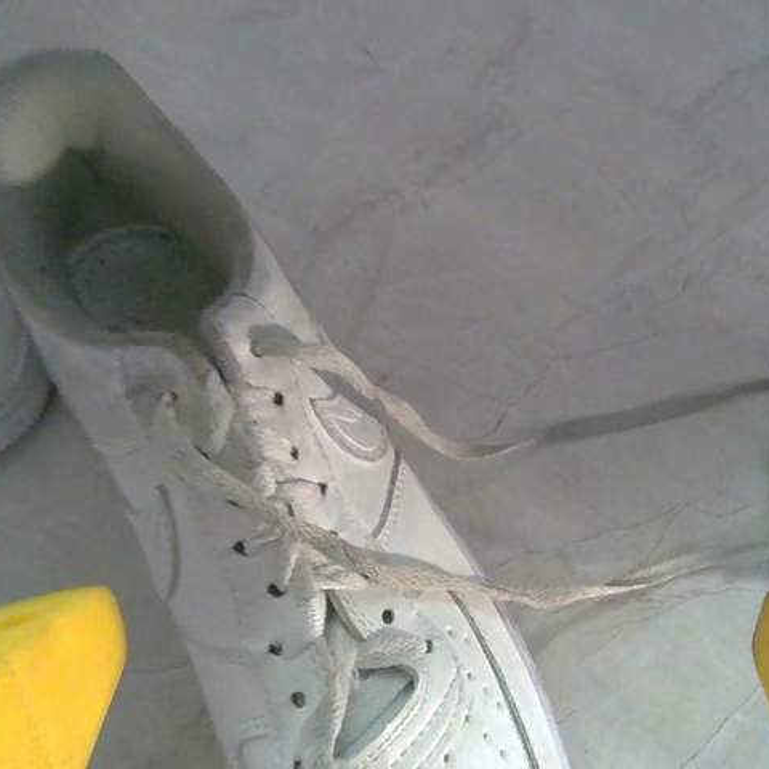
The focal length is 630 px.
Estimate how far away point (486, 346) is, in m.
0.29
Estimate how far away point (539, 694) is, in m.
0.19
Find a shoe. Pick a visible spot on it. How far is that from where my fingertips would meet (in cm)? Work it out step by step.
Where the fingertips would meet: at (439, 624), depth ≈ 9.3 cm
Shoe: at (295, 543), depth ≈ 15.0 cm
Forward = object depth - fingertip depth = 15.0 - 9.3 = 5.7 cm
Right of the fingertips ≈ -3.4 cm
Down from the fingertips ≈ 0.2 cm
Distance = √(forward² + right² + down²) = √(5.7² + (-3.4)² + 0.2²) = 6.6 cm
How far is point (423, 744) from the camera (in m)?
0.15
